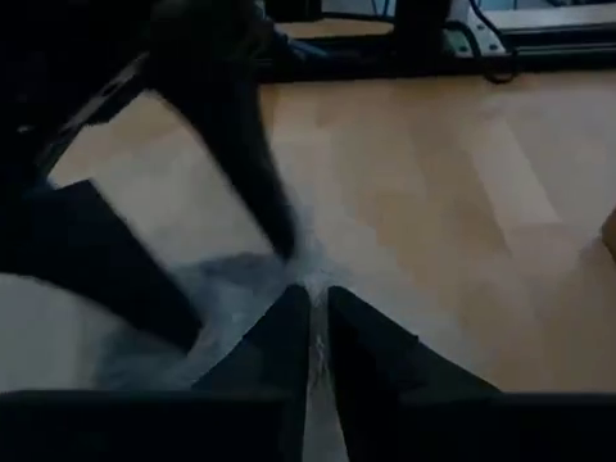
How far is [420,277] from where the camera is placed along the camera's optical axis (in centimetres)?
27.8

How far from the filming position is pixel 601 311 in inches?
10.14

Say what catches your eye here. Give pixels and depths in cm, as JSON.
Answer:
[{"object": "light wooden table", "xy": [442, 193], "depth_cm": 33.8}]

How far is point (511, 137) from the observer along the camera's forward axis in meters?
0.391

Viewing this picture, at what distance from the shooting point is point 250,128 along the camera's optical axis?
12.0 cm

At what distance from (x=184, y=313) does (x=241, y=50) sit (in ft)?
0.286

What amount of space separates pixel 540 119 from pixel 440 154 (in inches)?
4.58

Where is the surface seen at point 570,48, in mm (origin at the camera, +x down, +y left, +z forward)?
(-204, -291, 486)

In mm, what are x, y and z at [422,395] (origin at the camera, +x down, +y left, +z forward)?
(22, -15, 57)

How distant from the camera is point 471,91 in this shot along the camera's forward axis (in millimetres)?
455

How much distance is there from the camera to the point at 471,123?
0.409m

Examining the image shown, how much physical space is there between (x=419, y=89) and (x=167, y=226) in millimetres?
312

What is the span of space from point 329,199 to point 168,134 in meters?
0.192

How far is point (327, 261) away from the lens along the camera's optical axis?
0.951 feet

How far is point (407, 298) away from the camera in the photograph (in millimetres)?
267

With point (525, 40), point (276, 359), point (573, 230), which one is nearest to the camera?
point (276, 359)

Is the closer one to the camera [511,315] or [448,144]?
[511,315]

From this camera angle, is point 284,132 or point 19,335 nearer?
point 19,335
